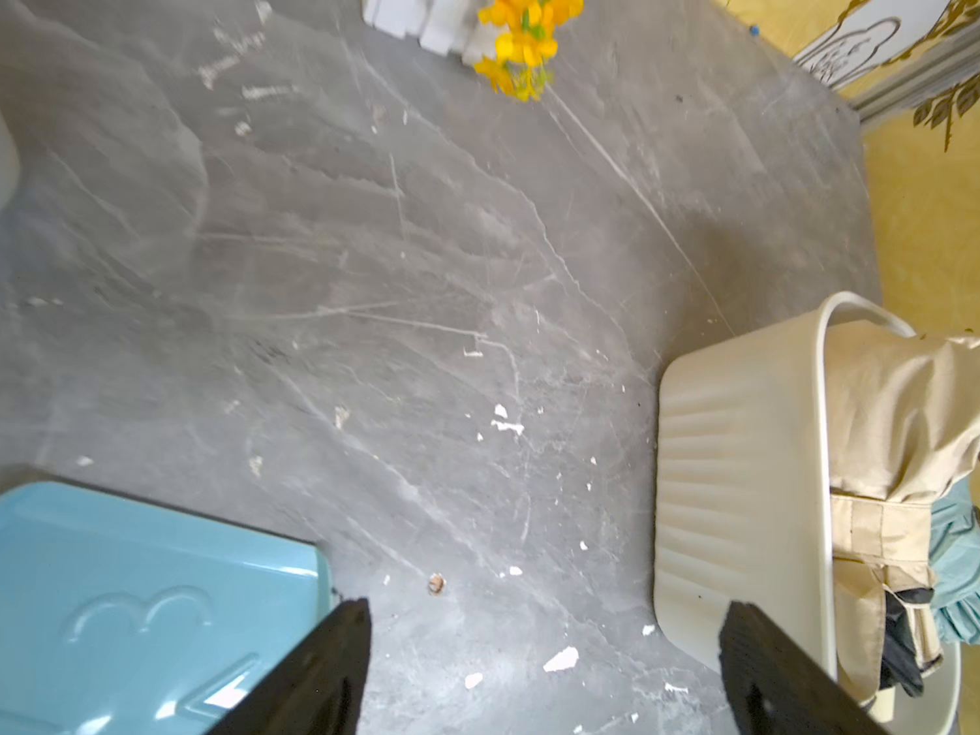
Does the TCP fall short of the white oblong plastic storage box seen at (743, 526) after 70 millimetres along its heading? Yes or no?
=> Yes
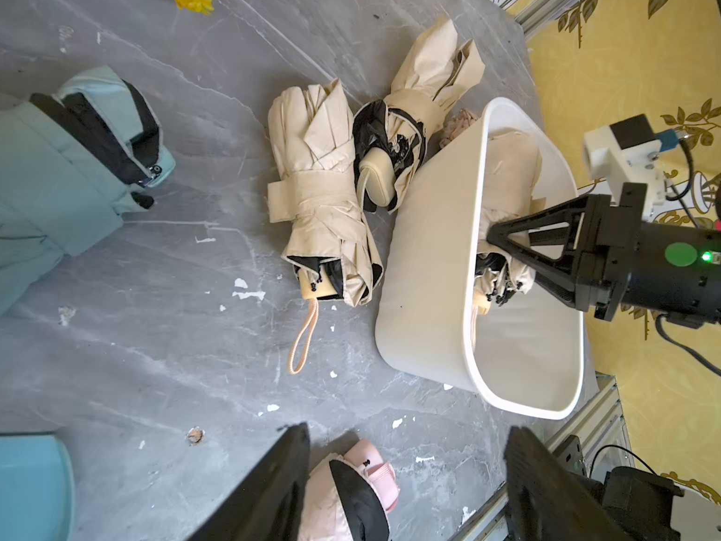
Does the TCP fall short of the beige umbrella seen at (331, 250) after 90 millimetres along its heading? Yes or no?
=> Yes
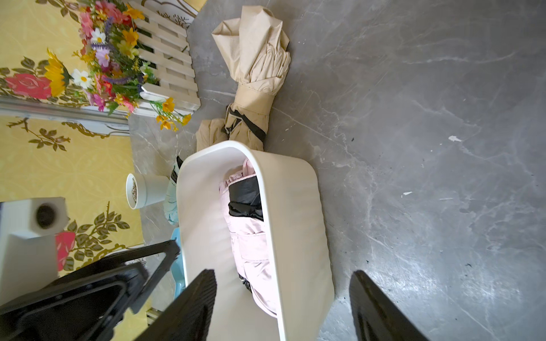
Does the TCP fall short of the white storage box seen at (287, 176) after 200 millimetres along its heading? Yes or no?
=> No
